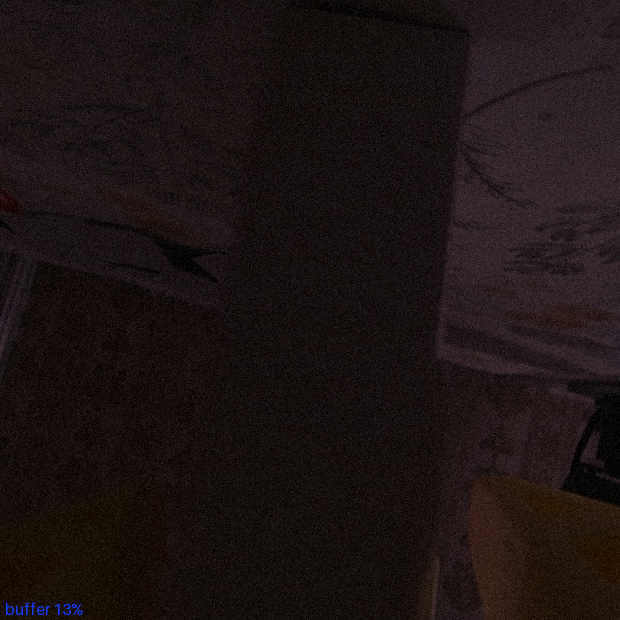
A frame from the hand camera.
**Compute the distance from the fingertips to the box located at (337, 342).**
3.2 cm

